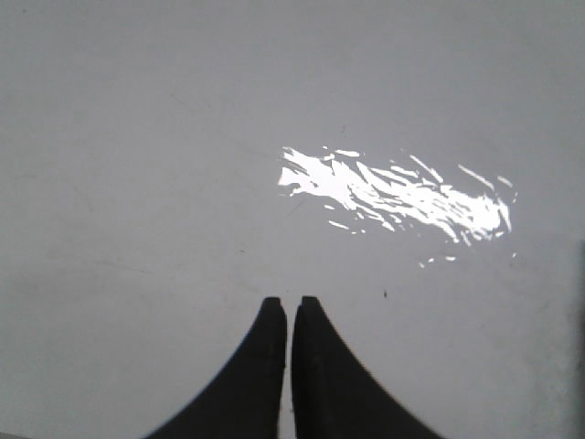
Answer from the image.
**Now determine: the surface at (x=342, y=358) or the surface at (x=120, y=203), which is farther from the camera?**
the surface at (x=120, y=203)

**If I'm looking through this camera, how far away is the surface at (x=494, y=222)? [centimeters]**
about 26.5 cm

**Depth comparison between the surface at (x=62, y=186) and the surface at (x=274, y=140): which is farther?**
the surface at (x=274, y=140)

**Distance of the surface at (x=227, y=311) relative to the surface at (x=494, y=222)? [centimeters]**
about 16.2 cm

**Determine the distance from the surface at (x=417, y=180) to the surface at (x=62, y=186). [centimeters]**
about 18.7 cm

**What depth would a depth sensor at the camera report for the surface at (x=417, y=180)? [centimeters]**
about 26.1 cm

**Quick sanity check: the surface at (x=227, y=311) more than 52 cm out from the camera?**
no

